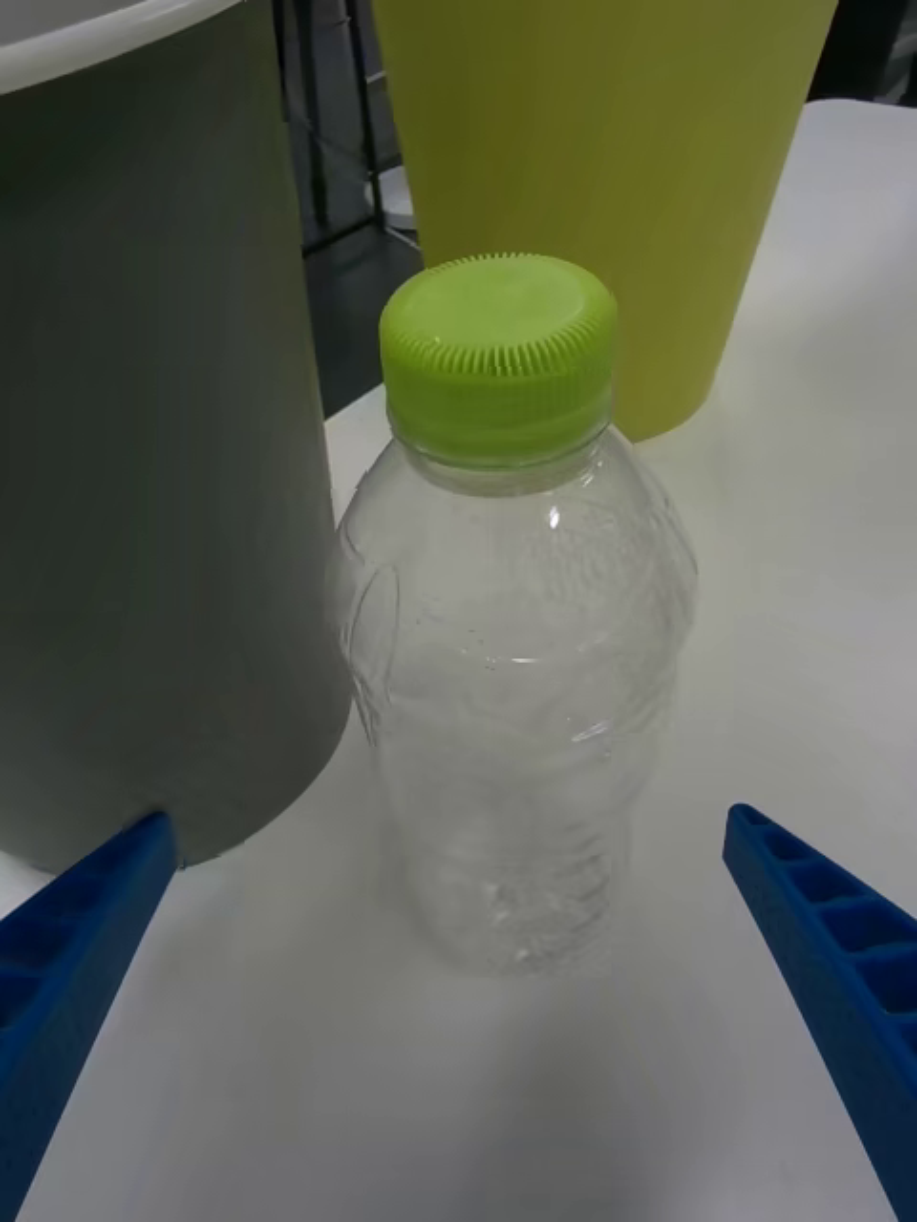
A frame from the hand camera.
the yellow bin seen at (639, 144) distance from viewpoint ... 27.9 centimetres
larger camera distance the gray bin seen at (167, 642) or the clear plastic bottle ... The gray bin
